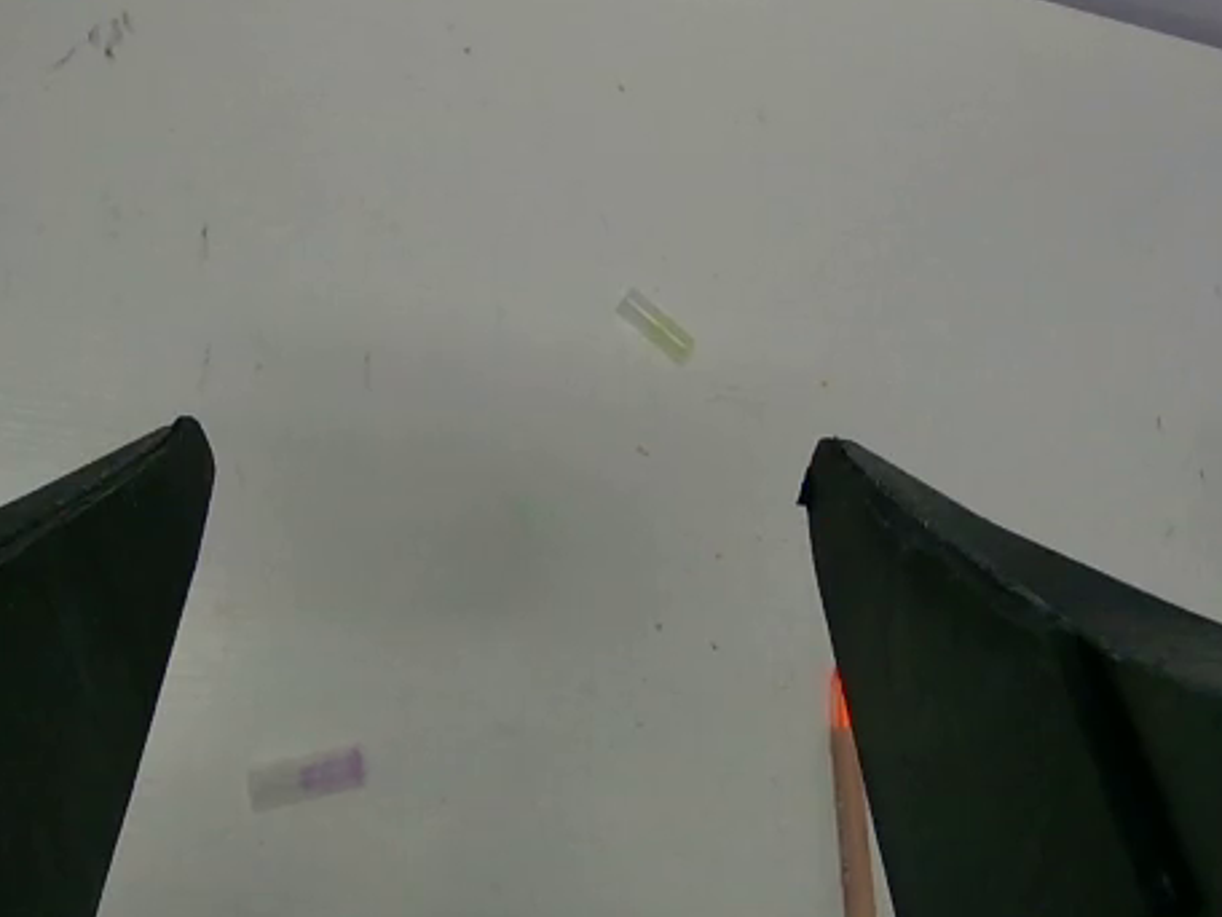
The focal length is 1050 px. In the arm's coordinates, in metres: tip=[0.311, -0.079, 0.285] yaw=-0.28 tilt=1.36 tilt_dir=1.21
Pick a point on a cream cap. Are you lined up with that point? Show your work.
Cream cap: at (655, 325)
Spot straight below the gripper: (276, 694)
Gap right in the picture ≈ 0.152 m
Gap up in the picture ≈ 0.174 m
Picture right, in the arm's axes = (cos(yaw), sin(yaw)) = (cos(-0.28), sin(-0.28)) = (0.961, -0.276)
Picture up, in the arm's axes = (-sin(yaw), cos(yaw)) = (0.276, 0.961)
Move = gap right × picture right + gap up × picture up = 0.152 × (0.961, -0.276) + 0.174 × (0.276, 0.961) = (0.194, 0.125) m
New position = tip + move = (0.311, -0.079) + (0.194, 0.125) = (0.505, 0.046) m
Distance to move = √(0.194² + 0.125²) = 0.231 m
Lined up (within 0.02 m)? 0.231 ≥ 0.02, so no
